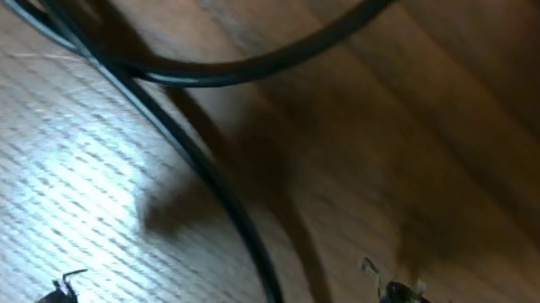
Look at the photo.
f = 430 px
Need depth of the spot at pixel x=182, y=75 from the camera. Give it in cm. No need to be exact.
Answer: About 10 cm
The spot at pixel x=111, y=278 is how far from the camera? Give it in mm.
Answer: About 117 mm
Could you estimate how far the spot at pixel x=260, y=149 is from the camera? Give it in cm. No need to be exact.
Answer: About 11 cm
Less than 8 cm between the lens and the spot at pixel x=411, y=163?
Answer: No
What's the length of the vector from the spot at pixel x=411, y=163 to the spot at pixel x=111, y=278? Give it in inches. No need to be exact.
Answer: About 3 in
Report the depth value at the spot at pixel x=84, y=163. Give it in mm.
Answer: About 109 mm
